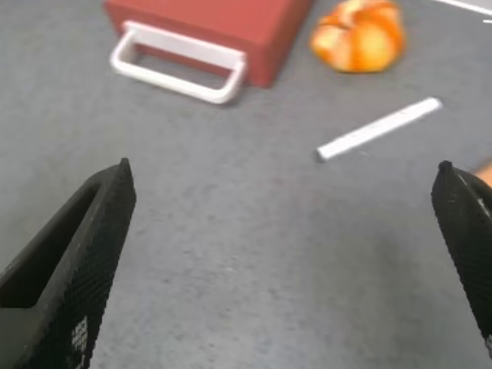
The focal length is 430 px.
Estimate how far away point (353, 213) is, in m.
0.44
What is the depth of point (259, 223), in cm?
44.1
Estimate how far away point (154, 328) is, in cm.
41.0
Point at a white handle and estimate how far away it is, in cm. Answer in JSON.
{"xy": [142, 33], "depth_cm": 49.1}
